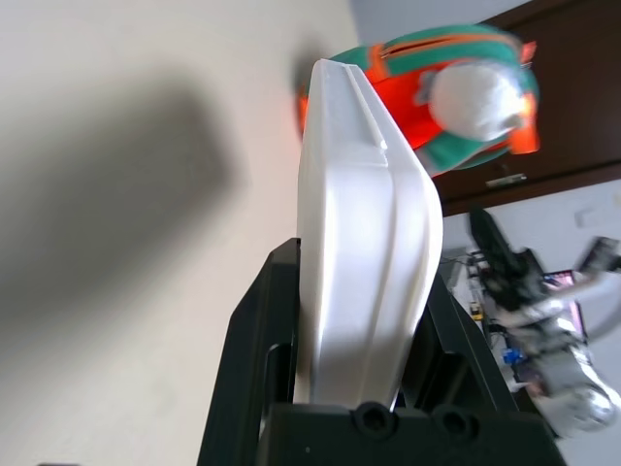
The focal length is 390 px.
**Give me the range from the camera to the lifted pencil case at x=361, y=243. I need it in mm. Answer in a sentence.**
The depth of the lifted pencil case at x=361, y=243 is 78 mm.

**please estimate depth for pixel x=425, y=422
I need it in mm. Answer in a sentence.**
Relative to the camera, pixel x=425, y=422 sits at a depth of 61 mm.

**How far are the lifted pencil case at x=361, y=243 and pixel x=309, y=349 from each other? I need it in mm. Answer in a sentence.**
A straight line from the lifted pencil case at x=361, y=243 to pixel x=309, y=349 would be 30 mm long.

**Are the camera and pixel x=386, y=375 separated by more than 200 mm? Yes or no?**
No

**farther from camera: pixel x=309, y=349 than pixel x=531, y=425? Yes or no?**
Yes

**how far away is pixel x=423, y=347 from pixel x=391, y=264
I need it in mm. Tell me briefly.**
The distance of pixel x=391, y=264 from pixel x=423, y=347 is about 24 mm.

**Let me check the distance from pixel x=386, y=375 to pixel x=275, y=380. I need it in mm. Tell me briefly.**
The distance of pixel x=386, y=375 from pixel x=275, y=380 is about 29 mm.

